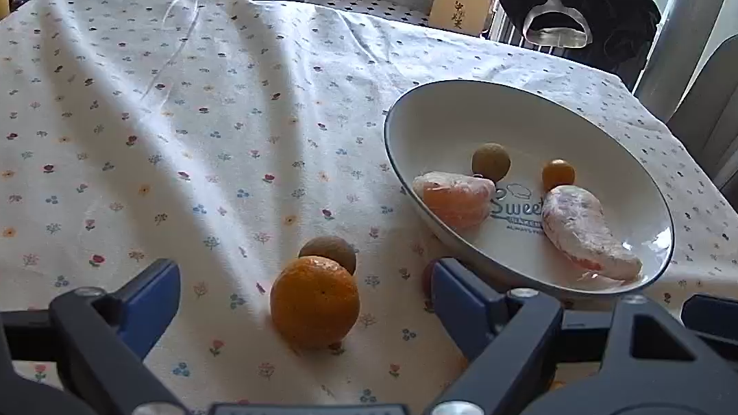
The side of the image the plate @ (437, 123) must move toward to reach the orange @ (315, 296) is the left.
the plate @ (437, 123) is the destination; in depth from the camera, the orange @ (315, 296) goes farther
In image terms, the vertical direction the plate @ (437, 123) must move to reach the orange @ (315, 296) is down.
